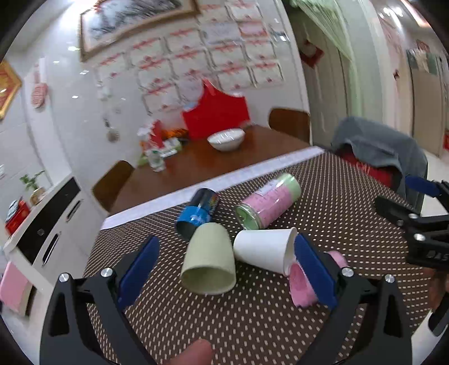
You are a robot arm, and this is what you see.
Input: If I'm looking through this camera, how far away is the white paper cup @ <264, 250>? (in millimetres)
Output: 226 millimetres
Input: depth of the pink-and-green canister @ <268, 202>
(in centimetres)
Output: 30.6 centimetres
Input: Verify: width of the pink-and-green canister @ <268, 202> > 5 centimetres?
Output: yes
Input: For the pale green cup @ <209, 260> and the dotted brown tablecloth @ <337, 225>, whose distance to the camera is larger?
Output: the dotted brown tablecloth
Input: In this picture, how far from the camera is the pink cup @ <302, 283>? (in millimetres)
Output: 185 millimetres
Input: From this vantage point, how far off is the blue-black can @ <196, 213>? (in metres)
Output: 0.329 metres
